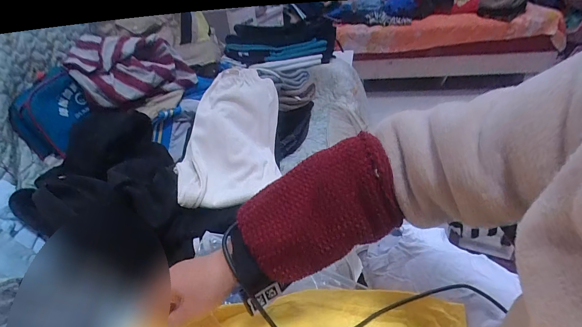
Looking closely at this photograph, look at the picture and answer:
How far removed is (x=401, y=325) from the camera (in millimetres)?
418

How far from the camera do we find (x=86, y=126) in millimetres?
731

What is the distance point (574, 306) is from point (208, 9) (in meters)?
1.41

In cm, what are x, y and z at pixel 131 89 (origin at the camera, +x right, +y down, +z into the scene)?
(-40.4, -18.8, 80.1)

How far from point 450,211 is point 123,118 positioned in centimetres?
77.3

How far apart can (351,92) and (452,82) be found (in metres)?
1.14

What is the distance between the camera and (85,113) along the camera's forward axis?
751 mm

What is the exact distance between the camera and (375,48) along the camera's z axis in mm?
2082

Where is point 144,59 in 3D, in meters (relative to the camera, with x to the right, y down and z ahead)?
(-0.398, -0.282, 0.862)

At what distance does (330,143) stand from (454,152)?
2.555 ft

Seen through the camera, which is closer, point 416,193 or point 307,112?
point 416,193

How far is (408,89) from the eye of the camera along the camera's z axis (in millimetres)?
2194

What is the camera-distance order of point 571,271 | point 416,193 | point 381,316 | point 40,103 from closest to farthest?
1. point 571,271
2. point 416,193
3. point 381,316
4. point 40,103

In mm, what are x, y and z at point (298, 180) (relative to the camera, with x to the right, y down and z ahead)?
(8, 17, 320)

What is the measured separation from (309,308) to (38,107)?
0.71 m

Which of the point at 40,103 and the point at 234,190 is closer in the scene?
the point at 234,190

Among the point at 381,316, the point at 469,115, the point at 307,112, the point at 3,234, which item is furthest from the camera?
the point at 307,112

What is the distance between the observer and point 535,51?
196.4cm

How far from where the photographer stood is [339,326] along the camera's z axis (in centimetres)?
39.8

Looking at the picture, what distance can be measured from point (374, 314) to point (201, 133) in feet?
1.48

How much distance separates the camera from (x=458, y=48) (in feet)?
6.26

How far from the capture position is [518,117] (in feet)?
0.70

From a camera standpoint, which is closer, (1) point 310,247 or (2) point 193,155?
(1) point 310,247
